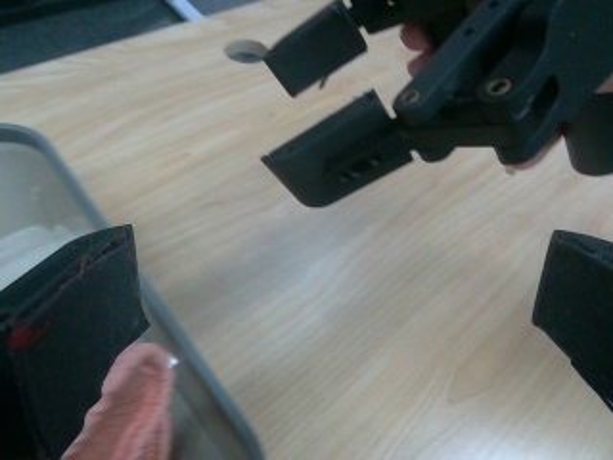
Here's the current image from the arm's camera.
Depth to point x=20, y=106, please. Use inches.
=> Roughly 14.8 inches from the viewpoint.
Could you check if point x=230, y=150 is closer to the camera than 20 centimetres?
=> No.
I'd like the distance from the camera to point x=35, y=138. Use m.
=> I'd estimate 0.238 metres.
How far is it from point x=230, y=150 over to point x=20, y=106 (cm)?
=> Roughly 20.0 centimetres.
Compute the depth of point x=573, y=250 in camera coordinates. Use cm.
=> Roughly 8.1 centimetres.
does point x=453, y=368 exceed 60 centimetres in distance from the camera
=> No.
